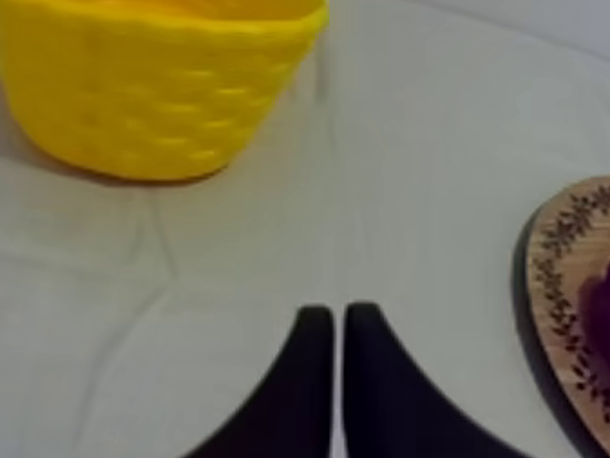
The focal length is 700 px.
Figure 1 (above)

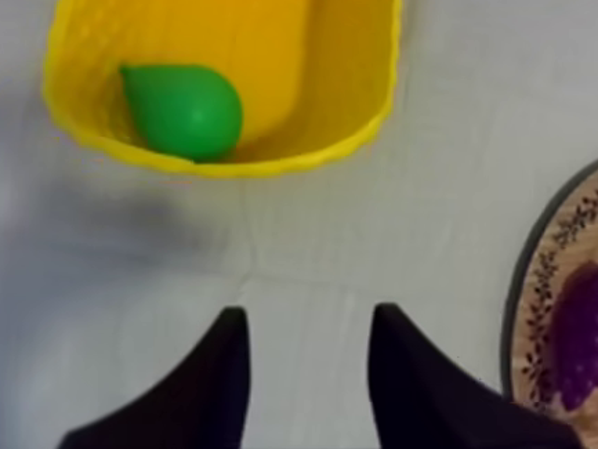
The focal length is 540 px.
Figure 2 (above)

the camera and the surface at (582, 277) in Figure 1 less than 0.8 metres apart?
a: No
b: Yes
b

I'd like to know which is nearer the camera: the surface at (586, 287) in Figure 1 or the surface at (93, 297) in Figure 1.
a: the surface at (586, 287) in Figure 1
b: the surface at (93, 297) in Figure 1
b

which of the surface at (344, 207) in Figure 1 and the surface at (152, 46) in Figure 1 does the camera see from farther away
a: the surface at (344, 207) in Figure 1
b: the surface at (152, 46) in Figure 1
a

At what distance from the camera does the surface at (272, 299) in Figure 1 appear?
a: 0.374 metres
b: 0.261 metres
a

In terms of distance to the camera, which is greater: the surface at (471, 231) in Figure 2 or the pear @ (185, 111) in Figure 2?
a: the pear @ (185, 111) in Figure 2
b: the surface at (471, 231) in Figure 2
b

